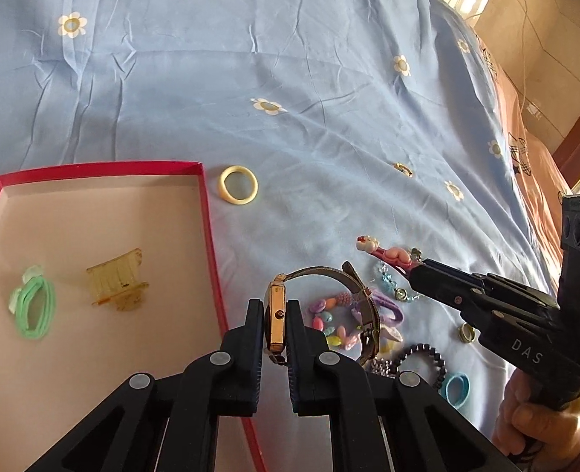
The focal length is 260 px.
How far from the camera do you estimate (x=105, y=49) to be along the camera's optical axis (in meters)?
0.226

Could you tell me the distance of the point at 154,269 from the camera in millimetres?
170

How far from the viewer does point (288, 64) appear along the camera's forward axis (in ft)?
1.181

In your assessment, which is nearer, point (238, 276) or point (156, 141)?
point (238, 276)

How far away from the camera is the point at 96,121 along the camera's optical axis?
8.96 inches

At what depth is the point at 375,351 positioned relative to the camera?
0.401 feet

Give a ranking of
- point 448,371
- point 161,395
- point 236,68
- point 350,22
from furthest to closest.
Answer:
point 350,22, point 236,68, point 448,371, point 161,395

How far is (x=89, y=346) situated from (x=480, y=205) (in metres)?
0.590

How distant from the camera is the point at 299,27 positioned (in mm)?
347

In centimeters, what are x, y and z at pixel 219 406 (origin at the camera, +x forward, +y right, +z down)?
(6.3, -2.0, 5.0)

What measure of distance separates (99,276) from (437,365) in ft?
0.908

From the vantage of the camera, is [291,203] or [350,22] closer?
[291,203]

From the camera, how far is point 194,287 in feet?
0.568

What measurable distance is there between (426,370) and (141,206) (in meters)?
0.284

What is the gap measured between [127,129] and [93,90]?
125mm

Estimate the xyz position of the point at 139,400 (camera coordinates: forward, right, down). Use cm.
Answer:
(5.4, -4.1, 4.6)

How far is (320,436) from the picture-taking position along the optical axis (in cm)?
13.6

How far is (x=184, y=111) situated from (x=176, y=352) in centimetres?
26.1

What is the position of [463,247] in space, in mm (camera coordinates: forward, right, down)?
(300, 235, 14)

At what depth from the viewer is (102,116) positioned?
231 mm

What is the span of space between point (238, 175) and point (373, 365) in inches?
8.06

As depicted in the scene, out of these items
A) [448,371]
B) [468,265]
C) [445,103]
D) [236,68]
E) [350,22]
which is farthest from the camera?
[445,103]

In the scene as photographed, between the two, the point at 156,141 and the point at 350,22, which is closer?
the point at 156,141
